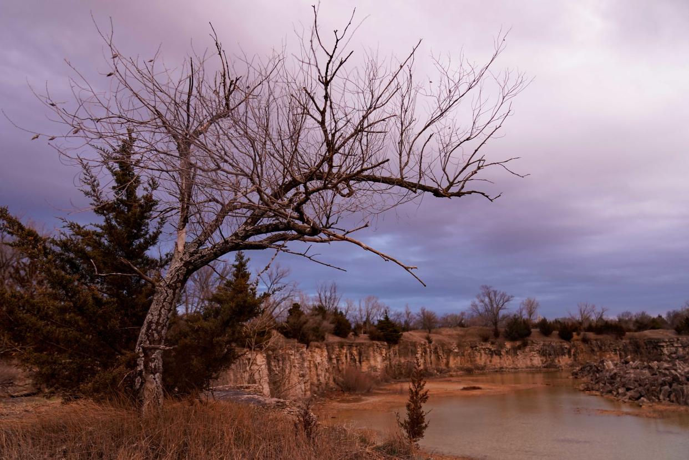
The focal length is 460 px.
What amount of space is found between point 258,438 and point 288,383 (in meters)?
14.2

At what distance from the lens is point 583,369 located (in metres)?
35.3

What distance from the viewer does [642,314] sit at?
75188 mm

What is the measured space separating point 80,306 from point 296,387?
661 inches

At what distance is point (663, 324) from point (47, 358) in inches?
2660

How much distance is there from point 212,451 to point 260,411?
1.90 meters

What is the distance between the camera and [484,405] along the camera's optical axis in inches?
842

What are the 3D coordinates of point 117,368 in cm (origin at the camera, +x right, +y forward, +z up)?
(-286, 586, -174)

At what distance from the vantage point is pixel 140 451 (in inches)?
174

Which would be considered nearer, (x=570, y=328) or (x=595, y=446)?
(x=595, y=446)

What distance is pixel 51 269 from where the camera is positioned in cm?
650

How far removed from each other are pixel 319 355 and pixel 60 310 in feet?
69.6

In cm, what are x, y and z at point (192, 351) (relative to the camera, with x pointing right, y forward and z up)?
(-260, 798, -208)

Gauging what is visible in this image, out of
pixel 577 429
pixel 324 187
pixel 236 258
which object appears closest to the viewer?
pixel 324 187

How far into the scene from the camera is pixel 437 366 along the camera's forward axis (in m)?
41.6

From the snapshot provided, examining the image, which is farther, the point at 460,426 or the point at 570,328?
the point at 570,328

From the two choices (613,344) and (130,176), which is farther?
(613,344)

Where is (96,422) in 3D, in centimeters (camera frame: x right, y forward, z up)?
(-263, 493, -204)

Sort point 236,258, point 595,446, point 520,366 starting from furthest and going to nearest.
point 520,366 > point 595,446 > point 236,258

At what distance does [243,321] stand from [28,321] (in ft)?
11.3

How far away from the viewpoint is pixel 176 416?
504 centimetres

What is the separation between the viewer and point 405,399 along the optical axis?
23.2m

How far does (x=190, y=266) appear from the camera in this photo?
5.70 meters
